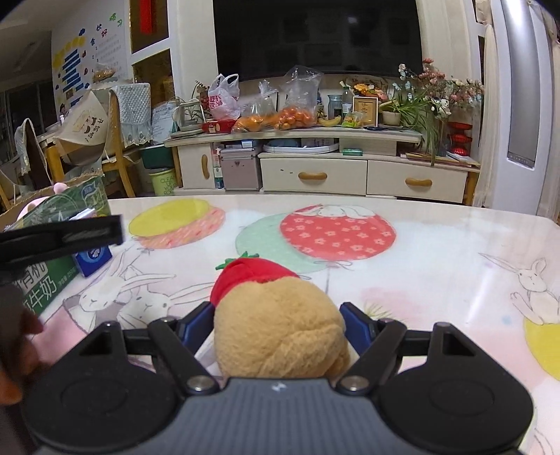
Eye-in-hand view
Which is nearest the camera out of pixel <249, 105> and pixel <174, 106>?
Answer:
pixel <249, 105>
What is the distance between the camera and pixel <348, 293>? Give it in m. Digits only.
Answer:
0.205
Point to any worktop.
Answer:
<438, 266>
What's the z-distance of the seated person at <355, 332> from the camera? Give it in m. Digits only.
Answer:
can't see any seated person
